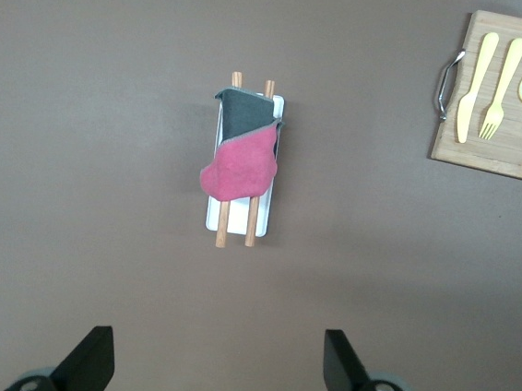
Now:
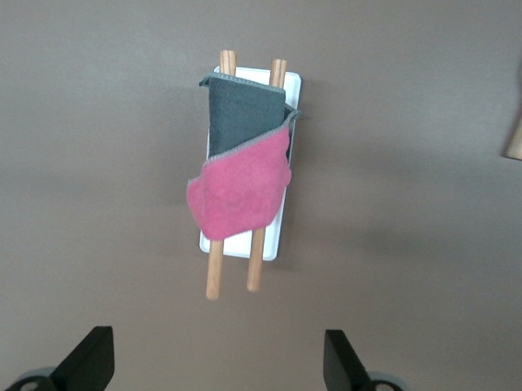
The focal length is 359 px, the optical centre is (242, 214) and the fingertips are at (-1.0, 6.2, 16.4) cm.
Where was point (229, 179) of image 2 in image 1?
[236, 156]
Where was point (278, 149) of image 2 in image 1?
[269, 140]
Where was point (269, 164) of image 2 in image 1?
[263, 149]
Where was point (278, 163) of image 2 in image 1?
[268, 150]
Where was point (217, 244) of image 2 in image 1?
[225, 204]
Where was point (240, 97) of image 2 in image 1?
[244, 101]
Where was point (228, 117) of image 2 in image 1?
[236, 114]
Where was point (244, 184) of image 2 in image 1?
[246, 161]
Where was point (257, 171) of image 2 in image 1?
[255, 153]
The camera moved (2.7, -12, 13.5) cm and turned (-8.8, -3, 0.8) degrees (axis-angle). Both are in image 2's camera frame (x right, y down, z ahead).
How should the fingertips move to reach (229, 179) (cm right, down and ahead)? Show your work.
In image 1: (236, 156)
Lens distortion: small
Without the rotation = (236, 156) rotated by (8.8, 3, -0.8) degrees = (254, 97)
Disparity in y = 97 - 179 = -82 px
Pixels from centre = 97 - 214 = -117 px
Depth = (focal length * move down - pixels from centre * move ahead) / disparity = (359 * (-12) - (-117) * 13.5) / (-82) = (-4308 - (-1579.5)) / (-82) = -2728.5 / (-82) = 33.3 cm
Right of the camera = (x - centre x) * depth / focal length = (229 - 242) * 33.3 / 359 = -1.2 cm
Down from the camera = (y - centre y) * depth / focal length = (179 - 214) * 33.3 / 359 = -3.2 cm
From the fingertips = (right, down, depth) - fingertips = (-1.2, -3.2, 33.3) - (-1.0, 6.2, 16.4) = (-0.2, -9.4, 16.9) cm
Between the fingers? no
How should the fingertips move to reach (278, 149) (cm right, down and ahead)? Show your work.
In image 1: (269, 140)
Lens distortion: small
Without the rotation = (269, 140) rotated by (8.8, 3, -0.8) degrees = (288, 79)
Disparity in y = 79 - 149 = -70 px
Pixels from centre = 79 - 214 = -135 px
Depth = (focal length * move down - pixels from centre * move ahead) / disparity = (359 * (-12) - (-135) * 13.5) / (-70) = (-4308 - (-1822.5)) / (-70) = -2485.5 / (-70) = 35.5 cm
Right of the camera = (x - centre x) * depth / focal length = (278 - 242) * 35.5 / 359 = 3.6 cm
Down from the camera = (y - centre y) * depth / focal length = (149 - 214) * 35.5 / 359 = -6.4 cm
From the fingertips = (right, down, depth) - fingertips = (3.6, -6.4, 35.5) - (-1.0, 6.2, 16.4) = (4.6, -12.6, 19.1) cm
Between the fingers? no
